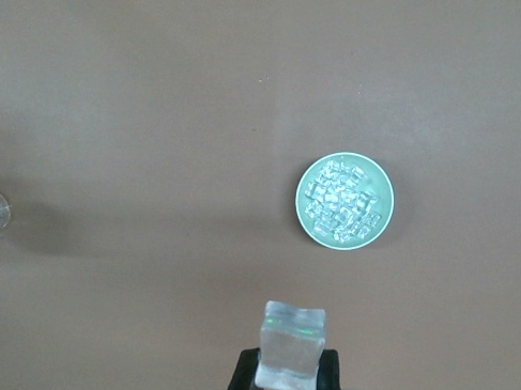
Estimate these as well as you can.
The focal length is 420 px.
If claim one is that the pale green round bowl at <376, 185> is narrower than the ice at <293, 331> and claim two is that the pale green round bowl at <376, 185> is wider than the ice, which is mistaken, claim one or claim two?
Claim one
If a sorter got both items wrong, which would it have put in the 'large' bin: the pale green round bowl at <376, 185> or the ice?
The ice
